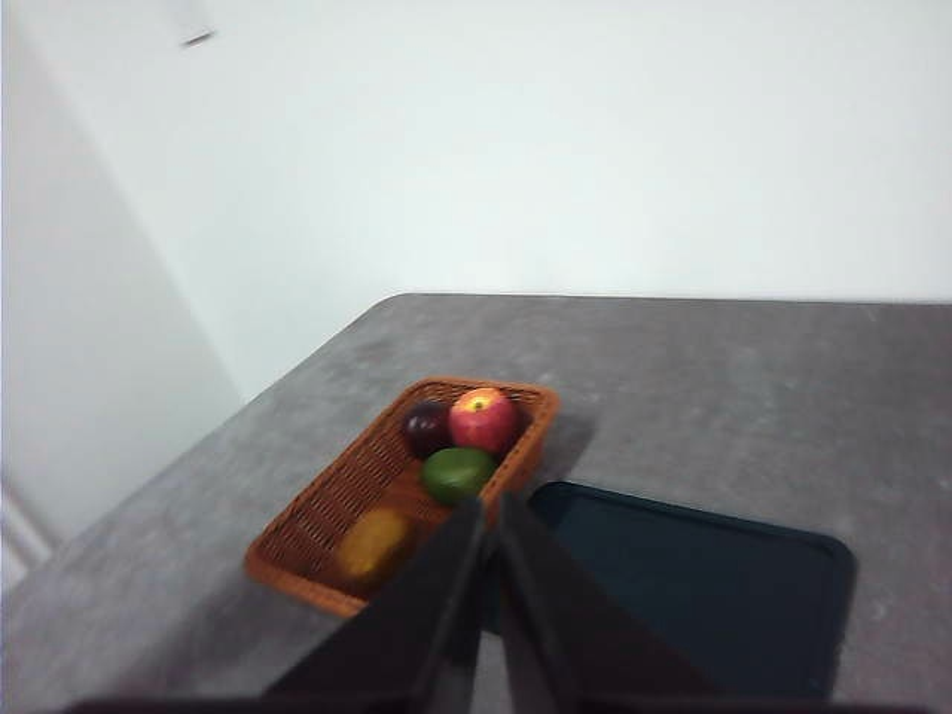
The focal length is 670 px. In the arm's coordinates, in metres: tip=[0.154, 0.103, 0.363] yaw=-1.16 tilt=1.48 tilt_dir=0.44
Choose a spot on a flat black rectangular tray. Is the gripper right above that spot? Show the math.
Flat black rectangular tray: at (699, 582)
Going straight down, the gripper lands: below the image
Gap right in the image ≈ 0.064 m
Gap up in the image ≈ 0.277 m
Image right, in the arm's axes = (cos(yaw), sin(yaw)) = (cos(-1.16), sin(-1.16)) = (0.399, -0.917)
Image up, in the arm's axes = (-sin(yaw), cos(yaw)) = (0.917, 0.399)
Move = gap right × image right + gap up × image up = 0.064 × (0.399, -0.917) + 0.277 × (0.917, 0.399) = (0.280, 0.052) m
Target = tip + move = (0.154, 0.103) + (0.280, 0.052) = (0.434, 0.155) m
Distance to move = √(0.280² + 0.052²) = 0.285 m
Lined up (within 0.02 m)? 0.285 ≥ 0.02, so no
